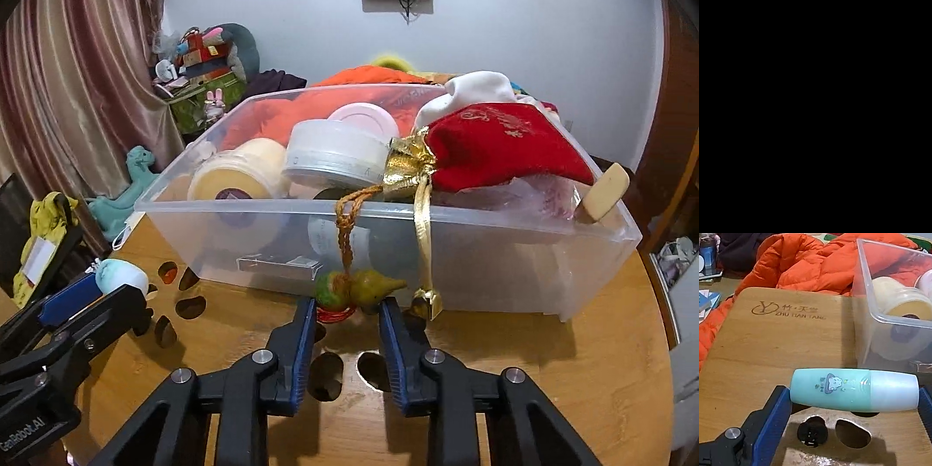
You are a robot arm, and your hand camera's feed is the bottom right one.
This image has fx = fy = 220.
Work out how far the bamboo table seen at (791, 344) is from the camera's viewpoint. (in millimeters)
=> 207
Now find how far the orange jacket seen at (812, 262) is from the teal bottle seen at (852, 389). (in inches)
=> 12.9
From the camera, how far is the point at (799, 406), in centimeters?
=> 16.4
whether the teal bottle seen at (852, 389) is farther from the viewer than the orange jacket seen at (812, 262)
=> No.
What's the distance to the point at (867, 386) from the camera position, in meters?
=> 0.100
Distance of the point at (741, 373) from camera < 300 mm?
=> Yes.
